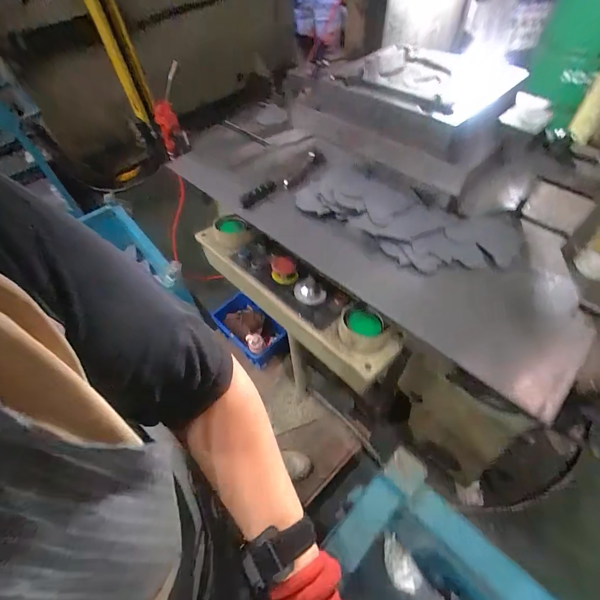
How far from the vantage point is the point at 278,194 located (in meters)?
0.79

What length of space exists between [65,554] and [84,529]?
0.01m

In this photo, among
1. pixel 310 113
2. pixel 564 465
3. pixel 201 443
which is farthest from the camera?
pixel 564 465

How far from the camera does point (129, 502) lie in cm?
18.5

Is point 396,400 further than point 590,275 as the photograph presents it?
Yes

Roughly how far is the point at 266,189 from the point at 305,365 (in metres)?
0.76

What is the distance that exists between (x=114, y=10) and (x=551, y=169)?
1.05 meters

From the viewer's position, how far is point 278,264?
0.77m

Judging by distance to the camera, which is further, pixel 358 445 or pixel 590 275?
pixel 358 445

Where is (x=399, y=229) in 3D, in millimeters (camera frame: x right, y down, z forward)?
(203, -144, 656)

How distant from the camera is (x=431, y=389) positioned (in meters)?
0.92

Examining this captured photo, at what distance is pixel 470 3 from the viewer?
1.40 metres

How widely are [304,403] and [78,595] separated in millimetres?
1148

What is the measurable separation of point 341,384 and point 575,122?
5.088 ft

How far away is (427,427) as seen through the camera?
99.3 centimetres

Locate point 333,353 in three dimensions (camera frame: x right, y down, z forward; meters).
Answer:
(0.065, 0.104, 0.624)

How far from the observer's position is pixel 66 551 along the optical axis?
6.22 inches

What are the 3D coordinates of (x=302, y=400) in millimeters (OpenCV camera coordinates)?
(8, 399, 1273)

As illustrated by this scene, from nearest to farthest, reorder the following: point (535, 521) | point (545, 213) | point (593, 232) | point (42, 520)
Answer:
point (42, 520) → point (593, 232) → point (545, 213) → point (535, 521)

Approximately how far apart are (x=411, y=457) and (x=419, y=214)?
46.1 cm

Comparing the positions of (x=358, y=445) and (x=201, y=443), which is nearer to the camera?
(x=201, y=443)

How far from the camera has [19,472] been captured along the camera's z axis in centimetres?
14.2

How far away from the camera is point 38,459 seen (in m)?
0.15
